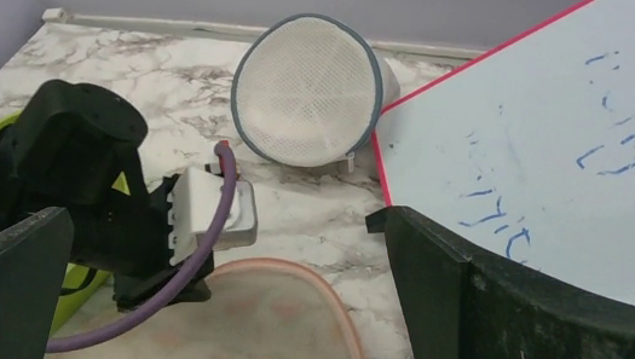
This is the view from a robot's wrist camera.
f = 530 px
Q: What's the distance to the spot at pixel 556,180 from the camera position?
A: 0.280 m B: 0.440 m
A: B
Q: What's the distance to the spot at pixel 18,295 from the camera position?
A: 0.028 m B: 0.108 m C: 0.054 m
A: B
Q: What's the distance to the spot at pixel 272,10 from the camera position?
A: 1.137 m B: 0.764 m C: 0.514 m
A: B
Q: What's the distance to the spot at pixel 512,235 from the camera position?
A: 0.442 m B: 1.134 m C: 0.708 m D: 1.818 m
A: A
